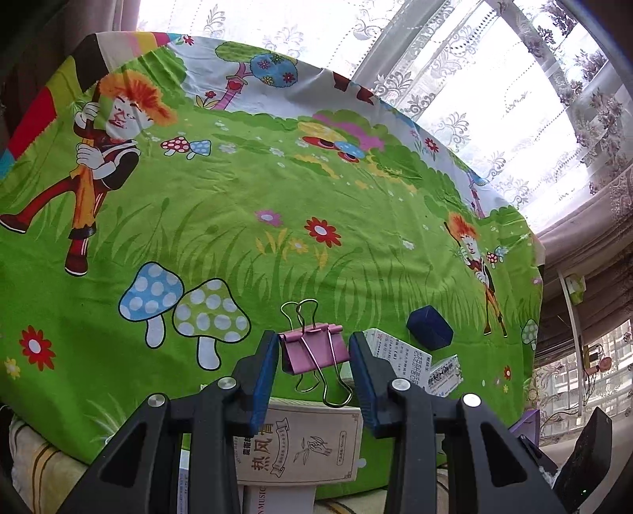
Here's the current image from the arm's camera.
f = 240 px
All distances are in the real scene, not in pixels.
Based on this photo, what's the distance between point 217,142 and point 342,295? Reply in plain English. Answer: Point 217,142 and point 342,295 are 23.4 centimetres apart.
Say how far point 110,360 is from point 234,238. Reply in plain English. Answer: From point 110,360 to point 234,238 it is 14.6 centimetres.
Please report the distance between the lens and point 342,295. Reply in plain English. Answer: In camera coordinates, point 342,295 has a depth of 22.7 centimetres.
